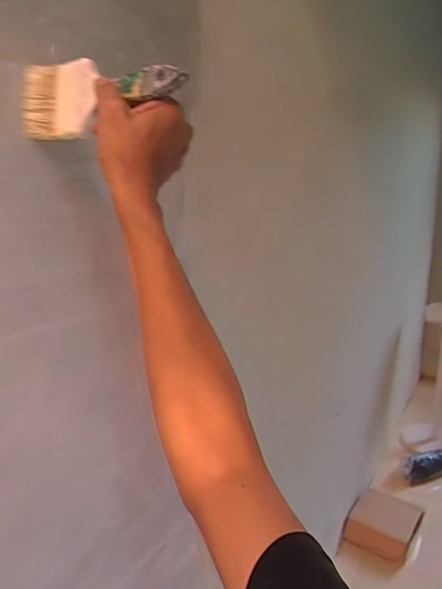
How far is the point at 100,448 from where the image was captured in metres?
0.632

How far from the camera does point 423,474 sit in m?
2.420

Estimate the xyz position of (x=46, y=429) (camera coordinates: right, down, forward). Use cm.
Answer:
(-21.3, 16.4, 55.6)

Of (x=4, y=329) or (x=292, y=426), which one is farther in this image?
(x=292, y=426)

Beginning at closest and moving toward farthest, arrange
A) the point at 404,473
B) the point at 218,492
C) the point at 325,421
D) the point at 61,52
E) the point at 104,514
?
the point at 218,492 < the point at 61,52 < the point at 104,514 < the point at 325,421 < the point at 404,473

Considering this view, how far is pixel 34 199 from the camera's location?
49.7 cm

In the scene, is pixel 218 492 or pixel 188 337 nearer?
pixel 218 492

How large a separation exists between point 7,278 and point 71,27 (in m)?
0.279

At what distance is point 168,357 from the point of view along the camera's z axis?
1.188 feet

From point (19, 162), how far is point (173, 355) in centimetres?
27.6

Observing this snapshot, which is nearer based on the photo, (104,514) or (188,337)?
(188,337)

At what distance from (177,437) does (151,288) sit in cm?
11.9

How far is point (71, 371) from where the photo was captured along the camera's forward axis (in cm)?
58.2

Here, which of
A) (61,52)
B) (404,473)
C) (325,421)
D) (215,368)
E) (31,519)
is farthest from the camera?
(404,473)

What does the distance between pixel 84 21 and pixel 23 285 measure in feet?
0.979

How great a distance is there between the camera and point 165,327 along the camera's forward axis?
366mm

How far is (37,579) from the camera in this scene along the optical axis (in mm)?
574

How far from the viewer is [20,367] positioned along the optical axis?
0.515 m

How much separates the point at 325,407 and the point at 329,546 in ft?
2.702

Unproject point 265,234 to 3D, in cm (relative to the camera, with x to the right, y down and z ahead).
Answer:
(10.8, -14.6, 111.4)

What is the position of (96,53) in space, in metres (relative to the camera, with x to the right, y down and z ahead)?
(-0.142, -0.275, 0.521)

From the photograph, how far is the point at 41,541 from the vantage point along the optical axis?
56.2 cm

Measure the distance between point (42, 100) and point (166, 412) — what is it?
34.4 centimetres
